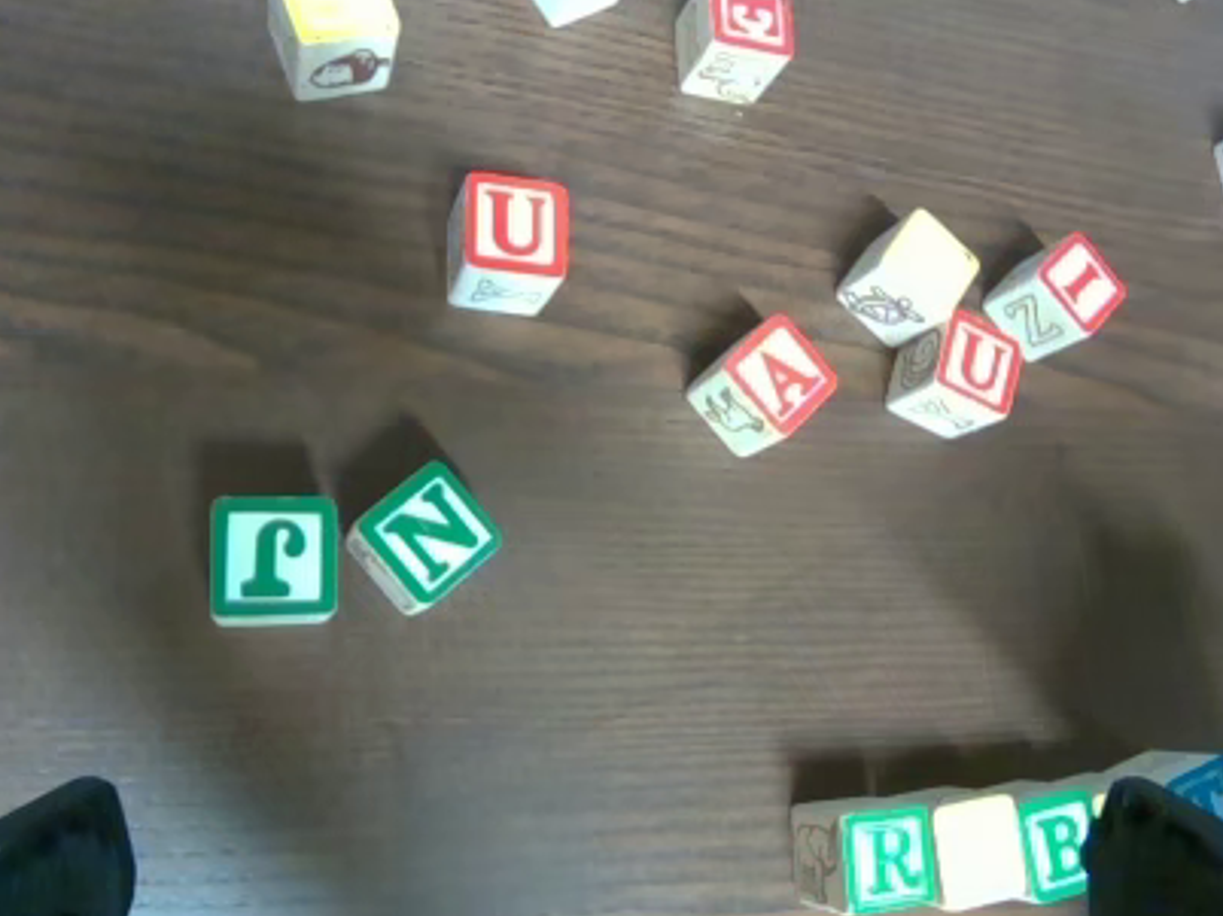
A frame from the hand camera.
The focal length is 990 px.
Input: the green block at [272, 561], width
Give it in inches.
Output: 1.2
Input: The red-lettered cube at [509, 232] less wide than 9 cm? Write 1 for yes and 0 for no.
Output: 1
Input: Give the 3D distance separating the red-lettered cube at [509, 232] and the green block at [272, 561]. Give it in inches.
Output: 4.5
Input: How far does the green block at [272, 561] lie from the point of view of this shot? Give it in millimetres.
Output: 248
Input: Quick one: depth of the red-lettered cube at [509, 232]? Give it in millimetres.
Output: 286
